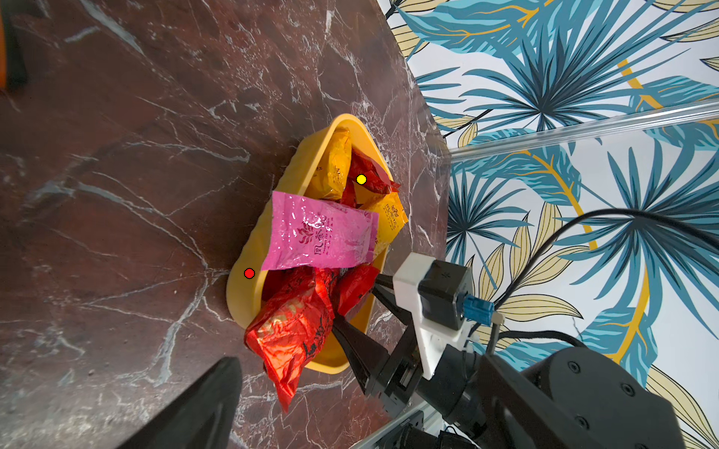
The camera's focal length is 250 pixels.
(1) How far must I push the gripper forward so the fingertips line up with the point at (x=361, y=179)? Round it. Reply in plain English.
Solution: About 23 centimeters along the axis.
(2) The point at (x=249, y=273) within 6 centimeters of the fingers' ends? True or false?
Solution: false
